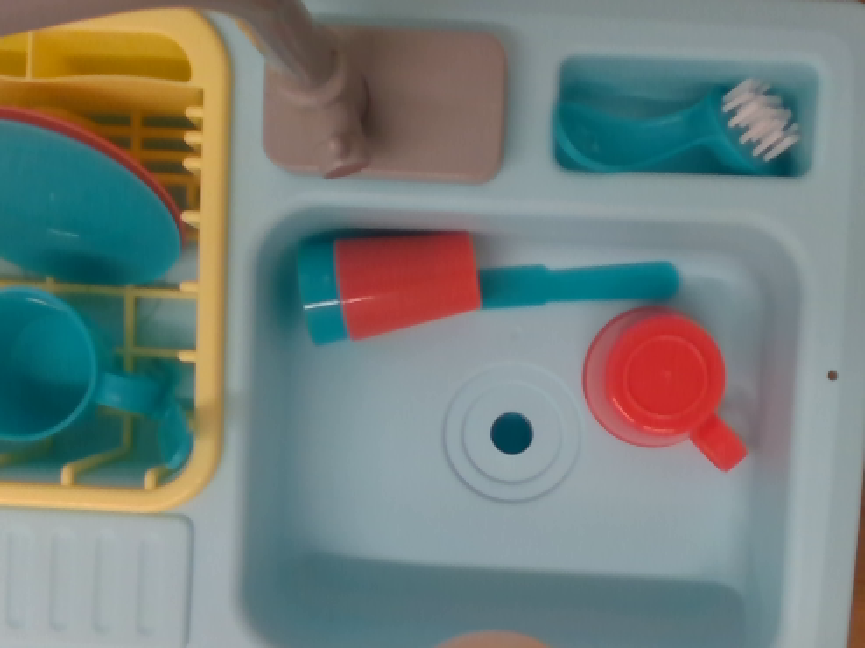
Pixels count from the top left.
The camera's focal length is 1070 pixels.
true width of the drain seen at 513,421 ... 6 centimetres
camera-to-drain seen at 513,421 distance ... 45 centimetres
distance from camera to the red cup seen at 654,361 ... 41 centimetres
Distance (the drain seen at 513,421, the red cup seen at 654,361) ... 7 centimetres
